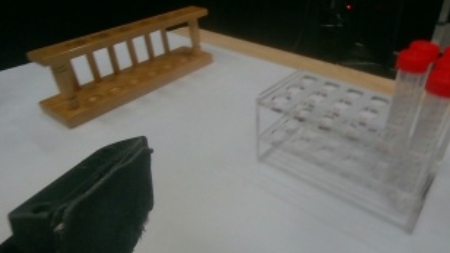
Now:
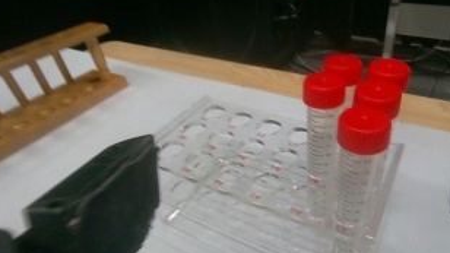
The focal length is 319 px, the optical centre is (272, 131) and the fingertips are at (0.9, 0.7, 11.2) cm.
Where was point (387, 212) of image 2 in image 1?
[440, 168]
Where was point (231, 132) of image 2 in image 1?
[324, 94]
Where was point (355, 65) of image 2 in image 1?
[434, 48]
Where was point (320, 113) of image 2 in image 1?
[407, 79]
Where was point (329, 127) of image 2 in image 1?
[412, 89]
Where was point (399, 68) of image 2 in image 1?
out of view
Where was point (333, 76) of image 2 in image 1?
[420, 53]
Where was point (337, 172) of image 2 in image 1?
[417, 119]
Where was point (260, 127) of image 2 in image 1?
[346, 94]
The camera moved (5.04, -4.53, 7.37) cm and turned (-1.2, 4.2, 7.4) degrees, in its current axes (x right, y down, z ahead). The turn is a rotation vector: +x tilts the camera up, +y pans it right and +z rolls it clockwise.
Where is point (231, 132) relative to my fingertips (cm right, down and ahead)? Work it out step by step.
Same point in image 1: (324, 94)
Lens distortion: small
With the camera's turn undone = (324, 94) rotated by (1.2, -4.2, -7.4) degrees = (295, 83)
Disparity in x = 295 - 231 = 64 px
Pixels from centre = 295 - 272 = 23 px
Depth = (focal length × move right - pixels from centre × move ahead) / disparity = (319 × 5.04 - 23 × 7.37) / 64 = (1607.76 - 169.51) / 64 = 1438.25 / 64 = 22.5 cm
Right of the camera = (x - centre x) × depth / focal length = (231 - 272) × 22.5 / 319 = -2.9 cm
Down from the camera = (y - centre y) × depth / focal length = (132 - 131) × 22.5 / 319 = 0.1 cm
Offset = (right, down, depth) - fingertips = (-2.9, 0.1, 22.5) - (0.9, 0.7, 11.2) = (-3.8, -0.6, 11.3) cm
Would closing now pinch that exact spot? no
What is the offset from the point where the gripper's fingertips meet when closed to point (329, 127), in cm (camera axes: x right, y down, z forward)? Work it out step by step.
Same point in image 1: (412, 89)
Lens distortion: small
With the camera's turn undone = (412, 89) rotated by (1.2, -4.2, -7.4) degrees = (379, 68)
Disparity in y = 68 - 127 = -59 px
Pixels from centre = 68 - 131 = -63 px
Depth = (focal length × move down - pixels from centre × move ahead) / disparity = (319 × (-4.53) - (-63) × 7.37) / (-59) = (-1445.07 - (-464.31)) / (-59) = -980.76 / (-59) = 16.6 cm
Right of the camera = (x - centre x) × depth / focal length = (329 - 272) × 16.6 / 319 = 3.0 cm
Down from the camera = (y - centre y) × depth / focal length = (127 - 131) × 16.6 / 319 = -0.2 cm
Offset = (right, down, depth) - fingertips = (3.0, -0.2, 16.6) - (0.9, 0.7, 11.2) = (2.1, -0.9, 5.4) cm
Would closing now pinch that exact spot? no
